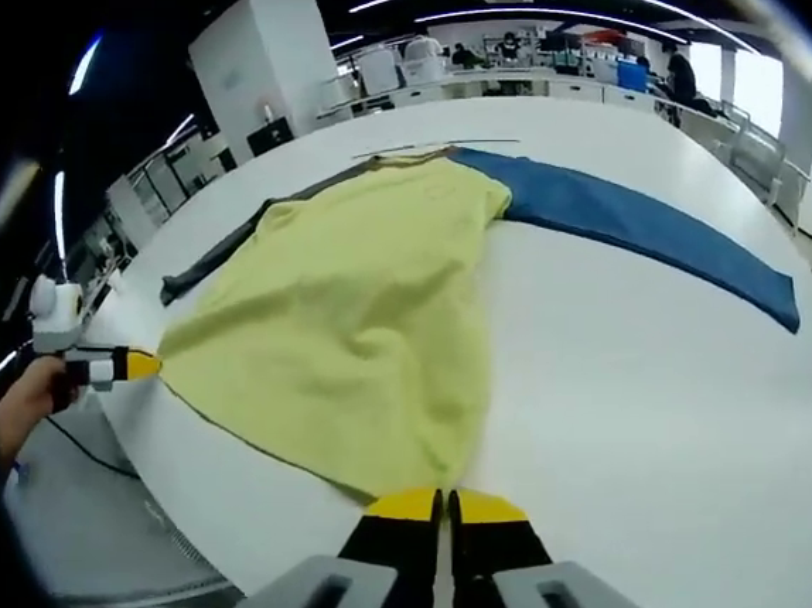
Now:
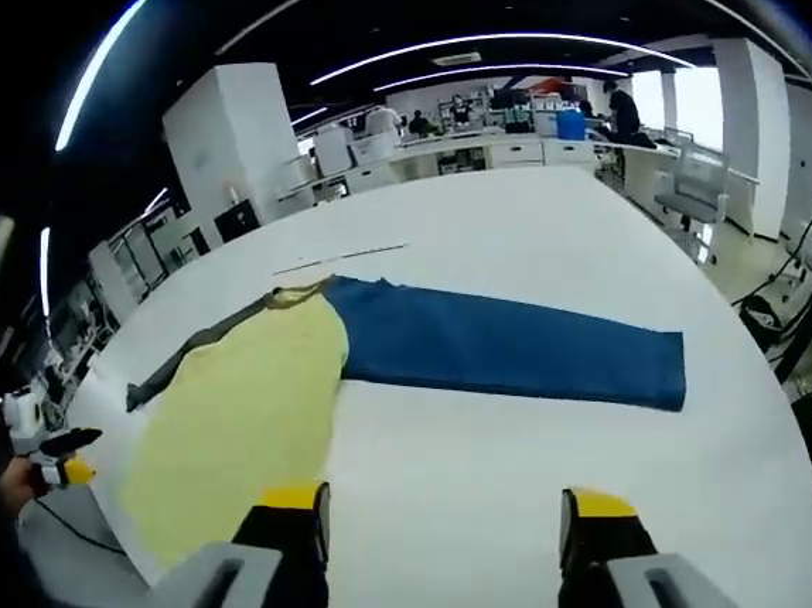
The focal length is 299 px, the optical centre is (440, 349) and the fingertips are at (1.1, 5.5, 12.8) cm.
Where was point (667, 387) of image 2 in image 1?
[787, 311]
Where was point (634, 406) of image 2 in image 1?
[764, 313]
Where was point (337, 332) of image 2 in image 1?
[486, 182]
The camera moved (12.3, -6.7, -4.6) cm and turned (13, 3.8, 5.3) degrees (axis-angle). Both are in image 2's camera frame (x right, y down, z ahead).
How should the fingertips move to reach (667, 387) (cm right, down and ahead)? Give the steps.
Match in image 1: (787, 311)
Lens distortion: too large to triangulate
Estimated depth: about 18.3 cm
Right of the camera: about 17.8 cm
Down from the camera: about 3.0 cm
Offset = (right, down, depth) - fingertips = (17.8, 3.0, 18.3) - (1.1, 5.5, 12.8) = (16.7, -2.5, 5.5) cm
Between the fingers? no
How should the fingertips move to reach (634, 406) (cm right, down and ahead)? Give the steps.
Match in image 1: (764, 313)
Lens distortion: too large to triangulate
Estimated depth: about 18.3 cm
Right of the camera: about 14.2 cm
Down from the camera: about 4.2 cm
Offset = (right, down, depth) - fingertips = (14.2, 4.2, 18.3) - (1.1, 5.5, 12.8) = (13.1, -1.3, 5.5) cm
Between the fingers? no
